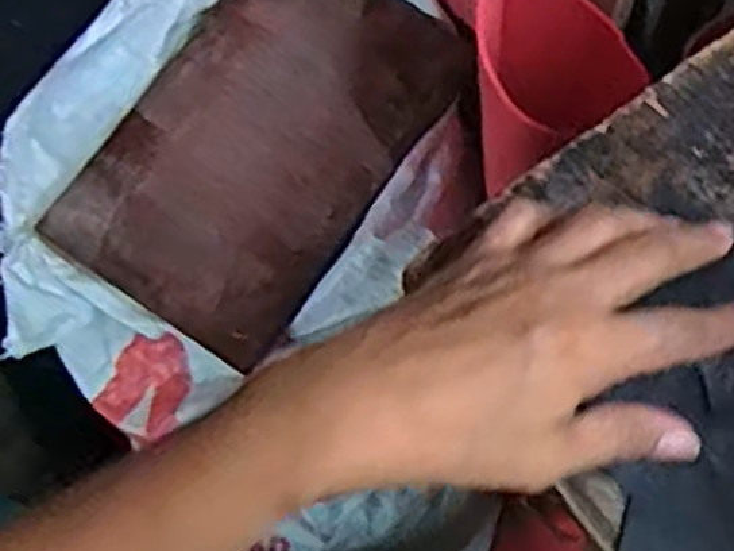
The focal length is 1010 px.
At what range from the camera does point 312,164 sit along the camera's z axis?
72.7cm

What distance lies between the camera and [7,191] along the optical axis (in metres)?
0.767

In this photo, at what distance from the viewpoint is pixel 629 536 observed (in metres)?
0.339

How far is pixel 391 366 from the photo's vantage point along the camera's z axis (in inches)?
12.21

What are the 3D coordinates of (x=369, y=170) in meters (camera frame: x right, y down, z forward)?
(0.006, -0.072, 0.714)

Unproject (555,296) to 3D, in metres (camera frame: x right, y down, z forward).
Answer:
(0.062, 0.007, 0.321)

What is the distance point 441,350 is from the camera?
1.026 ft

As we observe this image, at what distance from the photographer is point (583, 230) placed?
1.140 feet

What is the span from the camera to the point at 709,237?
36.2cm

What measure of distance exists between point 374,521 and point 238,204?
0.837ft

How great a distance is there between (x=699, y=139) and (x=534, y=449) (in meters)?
0.161

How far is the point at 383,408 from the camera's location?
1.001ft

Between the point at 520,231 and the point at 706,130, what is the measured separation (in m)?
0.104

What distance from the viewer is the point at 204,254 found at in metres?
0.726

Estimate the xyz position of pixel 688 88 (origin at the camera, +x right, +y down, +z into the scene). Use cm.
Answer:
(13.6, -7.9, 41.0)
